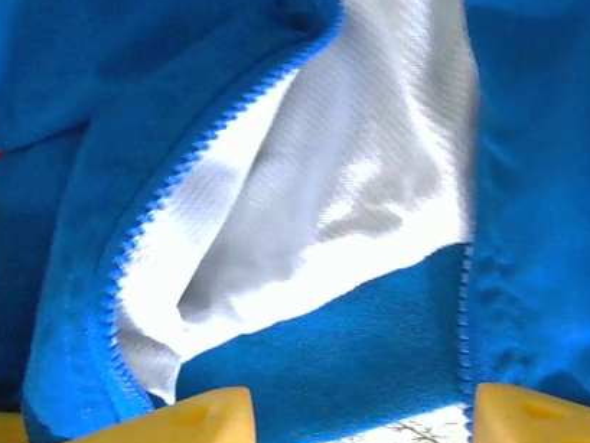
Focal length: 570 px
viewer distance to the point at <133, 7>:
18.4 centimeters.
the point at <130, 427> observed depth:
8.0 centimeters.
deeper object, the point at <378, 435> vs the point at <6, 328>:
The point at <6, 328>.
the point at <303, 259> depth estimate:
16.6 centimeters.
